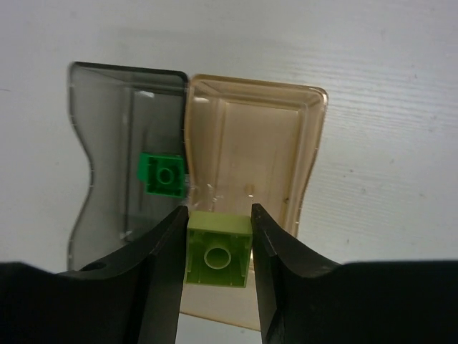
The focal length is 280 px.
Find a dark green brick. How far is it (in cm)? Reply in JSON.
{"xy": [165, 174], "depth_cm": 22.8}
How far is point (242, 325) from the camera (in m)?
0.262
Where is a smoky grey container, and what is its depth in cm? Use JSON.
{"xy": [84, 143], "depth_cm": 20.0}
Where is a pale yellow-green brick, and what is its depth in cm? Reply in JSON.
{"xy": [220, 251], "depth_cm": 13.3}
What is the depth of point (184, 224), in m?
0.125
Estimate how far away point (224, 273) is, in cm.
13.5
